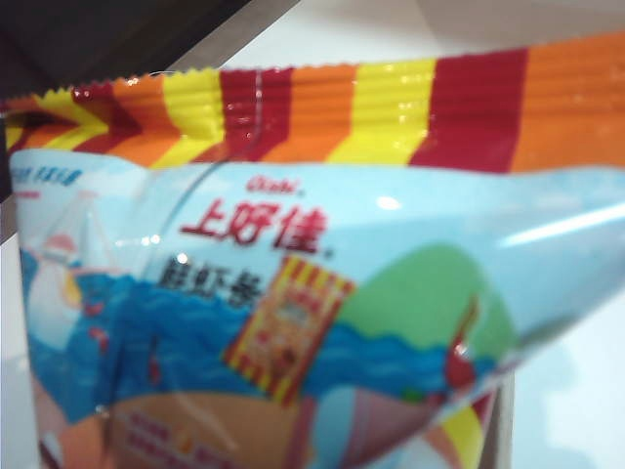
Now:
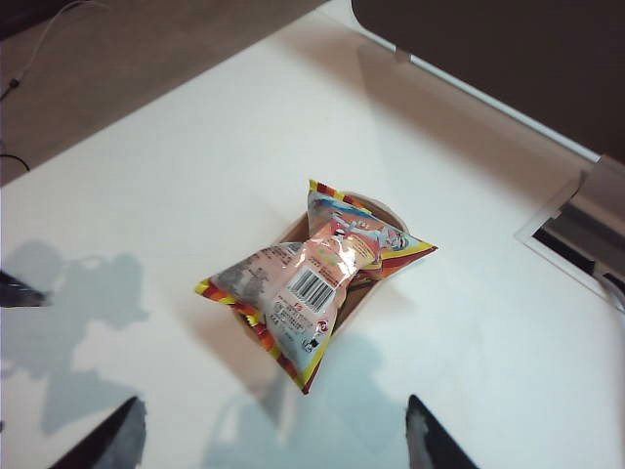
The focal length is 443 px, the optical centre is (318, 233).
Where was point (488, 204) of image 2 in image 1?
out of view
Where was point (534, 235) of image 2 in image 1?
out of view
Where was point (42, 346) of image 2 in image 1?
out of view
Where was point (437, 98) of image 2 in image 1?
out of view
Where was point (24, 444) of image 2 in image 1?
out of view
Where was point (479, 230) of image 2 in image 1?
out of view
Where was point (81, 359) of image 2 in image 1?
out of view
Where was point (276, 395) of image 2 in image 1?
out of view
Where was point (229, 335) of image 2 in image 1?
out of view
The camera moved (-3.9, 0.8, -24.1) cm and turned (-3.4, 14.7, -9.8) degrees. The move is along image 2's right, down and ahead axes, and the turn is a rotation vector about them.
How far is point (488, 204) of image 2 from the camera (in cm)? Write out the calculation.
Match in image 1: out of view, so can't triangulate
Depth ≈ 52.0 cm
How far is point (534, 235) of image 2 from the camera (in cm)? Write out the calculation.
Match in image 1: out of view, so can't triangulate
Depth ≈ 49.2 cm
